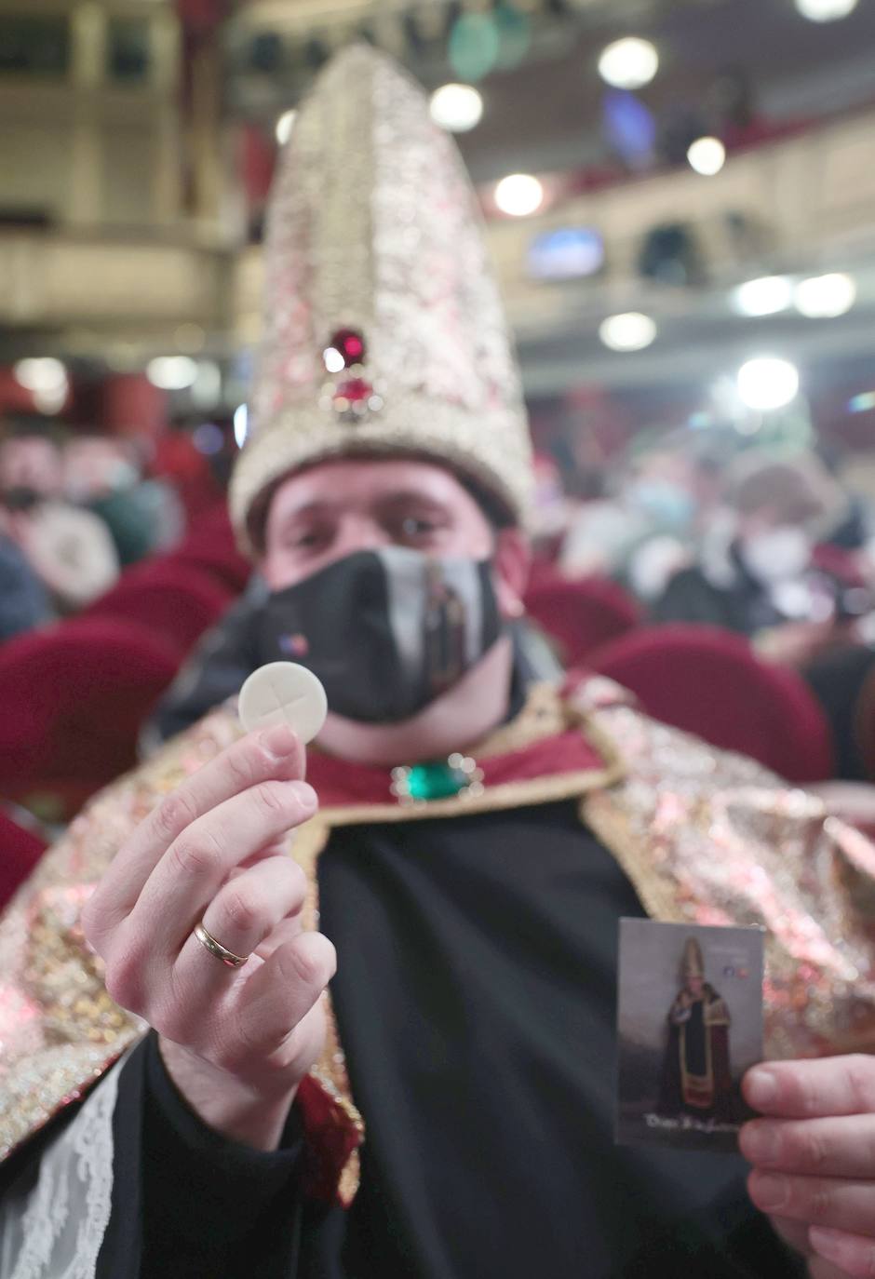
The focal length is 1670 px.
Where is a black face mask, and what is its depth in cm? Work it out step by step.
Location: (385, 628)
Edges: (257, 643), (498, 612)
Apparent size = √((498 - 257)² + (643 - 612)²) = 243 px
Actual size ≈ 15.1 cm
Depth = focal length · actual size / apparent size = 1670 · 15.1 / 243 = 103.8 cm
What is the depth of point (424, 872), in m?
1.073
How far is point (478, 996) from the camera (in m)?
0.998
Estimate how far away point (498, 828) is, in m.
1.106
